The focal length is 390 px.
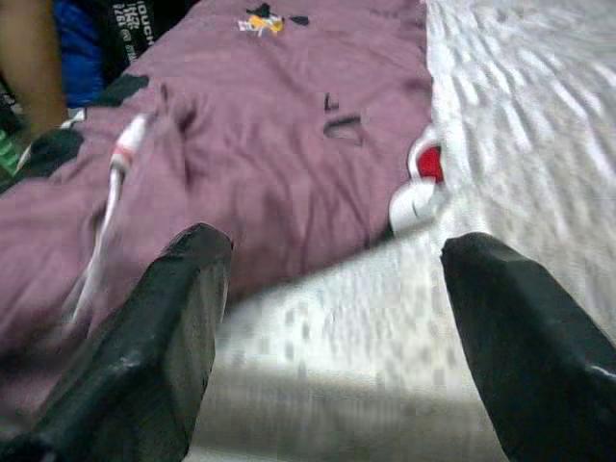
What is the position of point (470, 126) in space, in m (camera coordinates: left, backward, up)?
(-0.187, -0.446, 0.115)

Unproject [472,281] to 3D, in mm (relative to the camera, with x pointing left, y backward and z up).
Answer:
(-36, -86, -12)

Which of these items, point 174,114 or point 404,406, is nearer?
point 404,406

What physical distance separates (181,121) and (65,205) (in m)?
0.110

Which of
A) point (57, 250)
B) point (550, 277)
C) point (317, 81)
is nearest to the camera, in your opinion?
point (550, 277)

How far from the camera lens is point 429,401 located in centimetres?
22.7

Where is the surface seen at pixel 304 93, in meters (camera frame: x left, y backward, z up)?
(0.002, -0.439, 0.149)

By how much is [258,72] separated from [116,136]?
0.199 meters

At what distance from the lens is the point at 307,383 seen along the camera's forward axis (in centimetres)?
23.6

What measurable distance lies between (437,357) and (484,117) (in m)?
0.327

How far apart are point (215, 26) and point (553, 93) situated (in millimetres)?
516

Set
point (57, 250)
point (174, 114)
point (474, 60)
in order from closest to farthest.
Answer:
point (57, 250), point (174, 114), point (474, 60)

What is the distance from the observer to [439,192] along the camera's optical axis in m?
0.338

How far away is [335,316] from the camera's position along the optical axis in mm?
267

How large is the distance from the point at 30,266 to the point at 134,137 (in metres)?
0.098

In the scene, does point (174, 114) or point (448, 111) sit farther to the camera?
point (448, 111)

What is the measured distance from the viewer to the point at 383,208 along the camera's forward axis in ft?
1.013

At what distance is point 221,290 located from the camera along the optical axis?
94mm

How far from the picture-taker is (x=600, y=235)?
32.1 centimetres

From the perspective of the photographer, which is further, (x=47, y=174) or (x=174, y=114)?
(x=47, y=174)

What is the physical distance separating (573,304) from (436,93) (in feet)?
1.622

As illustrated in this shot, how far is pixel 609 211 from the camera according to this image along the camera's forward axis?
0.342 metres

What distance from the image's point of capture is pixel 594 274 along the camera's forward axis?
29.1cm
